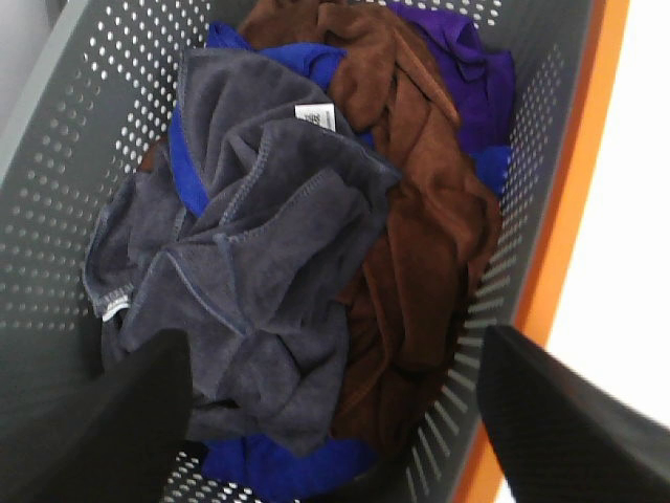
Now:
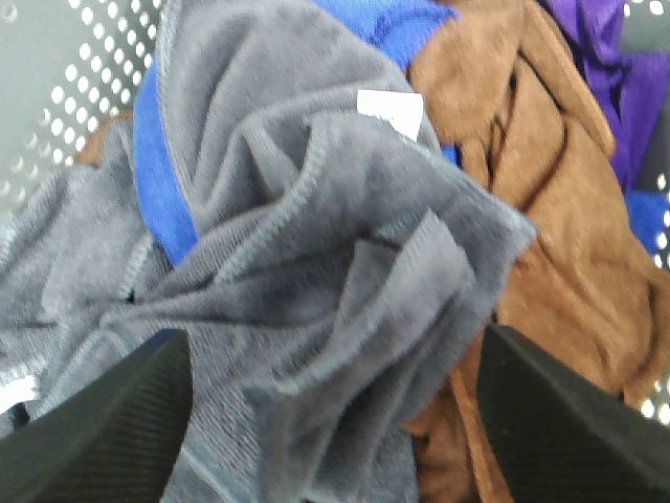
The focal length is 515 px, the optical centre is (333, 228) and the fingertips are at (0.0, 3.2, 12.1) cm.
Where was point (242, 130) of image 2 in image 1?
[227, 137]
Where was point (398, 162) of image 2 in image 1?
[321, 144]
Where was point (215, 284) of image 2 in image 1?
[219, 225]
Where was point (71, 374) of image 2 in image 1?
[147, 280]
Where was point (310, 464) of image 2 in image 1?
[272, 305]
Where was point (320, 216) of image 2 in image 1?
[274, 179]
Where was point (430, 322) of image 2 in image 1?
[337, 230]
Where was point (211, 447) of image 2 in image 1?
[222, 305]
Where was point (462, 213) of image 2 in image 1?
[358, 169]
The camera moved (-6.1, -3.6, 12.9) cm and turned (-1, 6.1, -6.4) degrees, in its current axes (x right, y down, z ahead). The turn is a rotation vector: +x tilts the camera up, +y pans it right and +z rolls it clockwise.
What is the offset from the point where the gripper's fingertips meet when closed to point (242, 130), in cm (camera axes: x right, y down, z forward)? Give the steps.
Same point in image 1: (227, 137)
Lens distortion: small
Without the rotation = (227, 137) rotated by (1, -6.1, 6.4) degrees = (180, 110)
Disparity in x = 180 − 242 = -62 px
Pixels from centre = 180 − 333 = -153 px
Depth = (focal length × move right − pixels from centre × move ahead) ÷ disparity = (515 × (-6.1) − (-153) × 12.9) ÷ (-62) = (-3141.5 − (-1973.7)) ÷ (-62) = -1167.8 ÷ (-62) = 18.8 cm
Right of the camera = (x − centre x) × depth ÷ focal length = (242 − 333) × 18.8 ÷ 515 = -3.3 cm
Down from the camera = (y − centre y) × depth ÷ focal length = (130 − 228) × 18.8 ÷ 515 = -3.6 cm
Offset = (right, down, depth) − fingertips = (-3.3, -3.6, 18.8) − (0.0, 3.2, 12.1) = (-3.3, -6.8, 6.7) cm
If I closed now, would that point be between the fingertips? no
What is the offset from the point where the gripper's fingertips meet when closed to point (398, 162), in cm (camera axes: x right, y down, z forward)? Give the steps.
Same point in image 1: (321, 144)
Lens distortion: small
Without the rotation = (321, 144) rotated by (1, -6.1, 6.4) degrees = (276, 130)
Disparity in x = 276 − 398 = -122 px
Pixels from centre = 276 − 333 = -57 px
Depth = (focal length × move right − pixels from centre × move ahead) ÷ disparity = (515 × (-6.1) − (-57) × 12.9) ÷ (-122) = (-3141.5 − (-735.3)) ÷ (-122) = -2406.2 ÷ (-122) = 19.7 cm
Right of the camera = (x − centre x) × depth ÷ focal length = (398 − 333) × 19.7 ÷ 515 = 2.5 cm
Down from the camera = (y − centre y) × depth ÷ focal length = (162 − 228) × 19.7 ÷ 515 = -2.5 cm
Offset = (right, down, depth) − fingertips = (2.5, -2.5, 19.7) − (0.0, 3.2, 12.1) = (2.5, -5.7, 7.6) cm
If I closed now, would that point be between the fingertips? no
